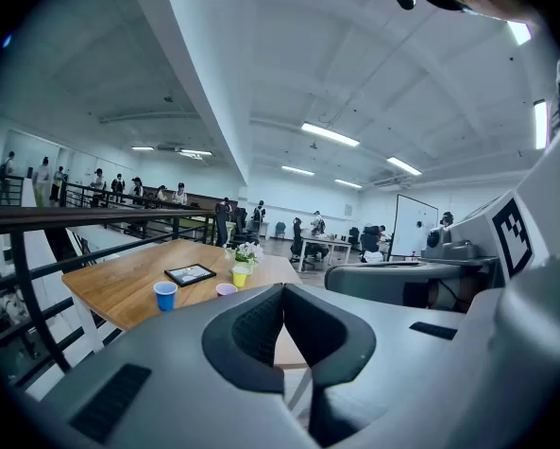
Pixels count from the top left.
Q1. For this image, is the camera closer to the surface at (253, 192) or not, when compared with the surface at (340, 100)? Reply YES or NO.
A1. NO

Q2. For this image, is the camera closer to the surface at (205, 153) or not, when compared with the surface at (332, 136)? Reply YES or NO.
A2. NO

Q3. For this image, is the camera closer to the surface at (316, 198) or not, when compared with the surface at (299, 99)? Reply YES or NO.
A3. NO

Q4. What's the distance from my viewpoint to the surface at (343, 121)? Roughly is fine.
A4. approx. 285 centimetres

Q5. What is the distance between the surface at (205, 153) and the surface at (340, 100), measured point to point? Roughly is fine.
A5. approx. 455 centimetres

